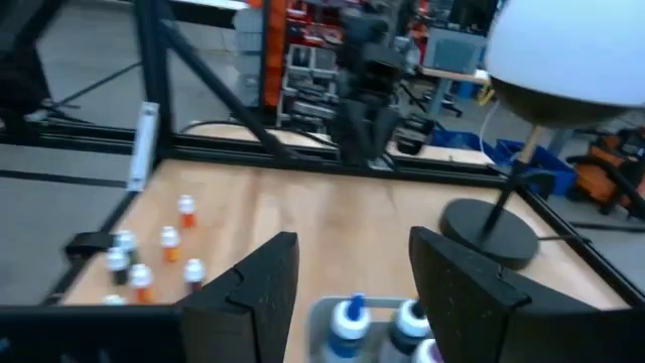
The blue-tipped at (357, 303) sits 0.162 m from the gripper's fingertips.
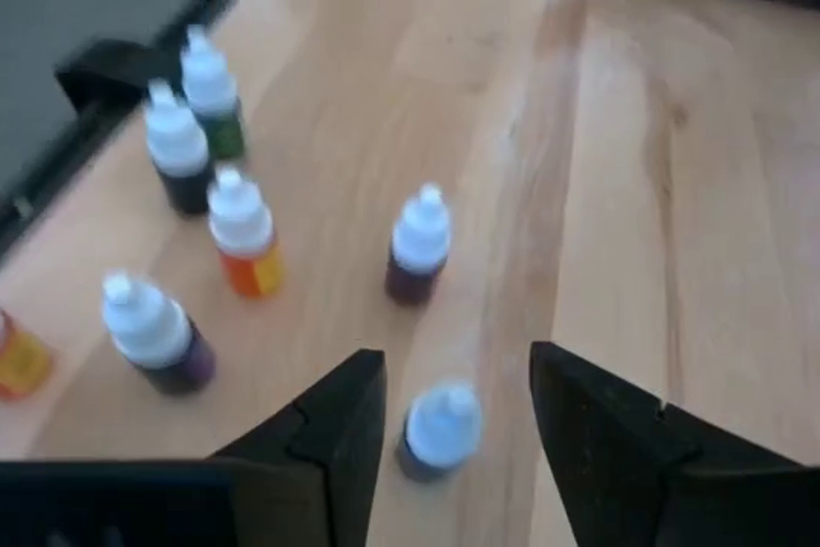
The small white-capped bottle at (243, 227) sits 0.073 m from the gripper's fingertips.
